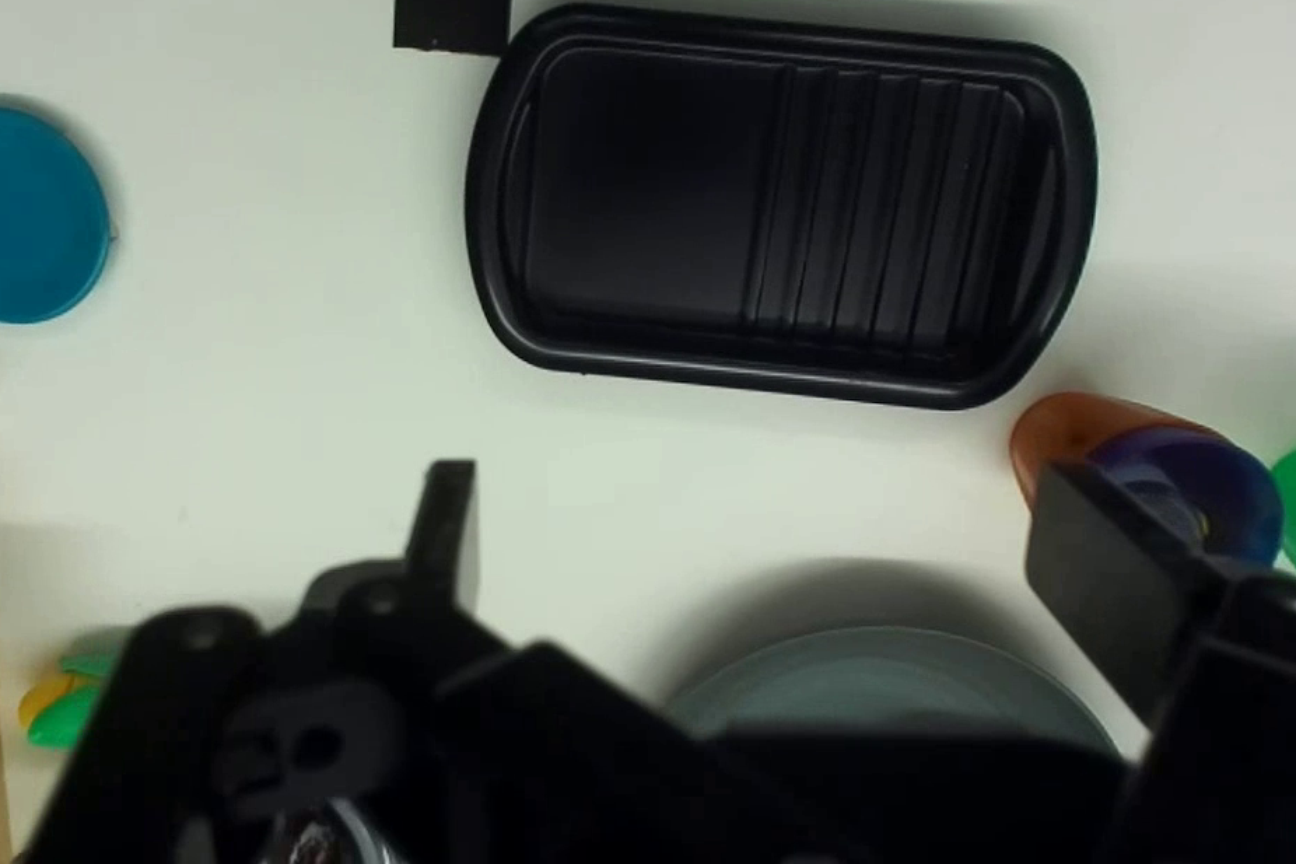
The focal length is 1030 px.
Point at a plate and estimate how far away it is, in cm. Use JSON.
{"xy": [896, 682], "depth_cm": 50.7}
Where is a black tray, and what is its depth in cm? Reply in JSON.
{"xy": [633, 191], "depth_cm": 45.2}
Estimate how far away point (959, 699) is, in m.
0.508
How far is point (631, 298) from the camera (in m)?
0.467
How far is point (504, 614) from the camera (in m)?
0.519
